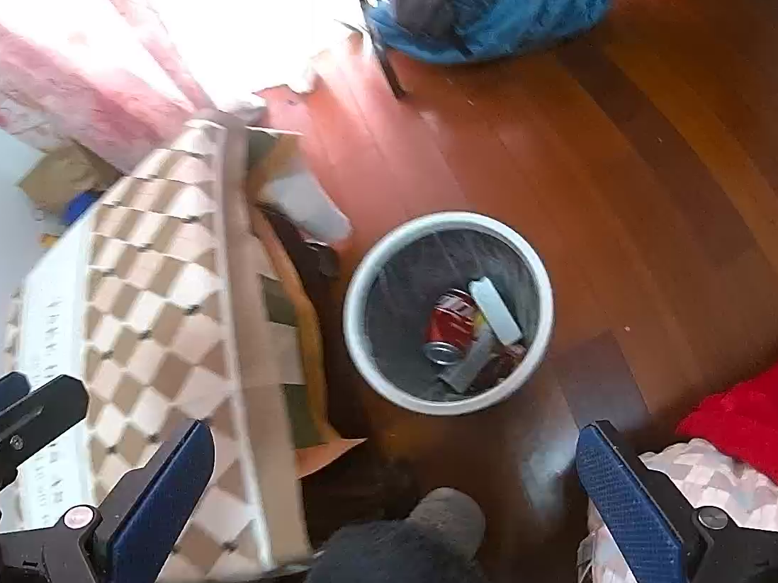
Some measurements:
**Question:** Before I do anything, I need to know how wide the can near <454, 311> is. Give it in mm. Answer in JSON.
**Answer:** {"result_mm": 74}

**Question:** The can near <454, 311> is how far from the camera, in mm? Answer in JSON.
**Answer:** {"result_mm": 690}

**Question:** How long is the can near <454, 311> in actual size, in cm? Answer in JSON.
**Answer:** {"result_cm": 12.4}

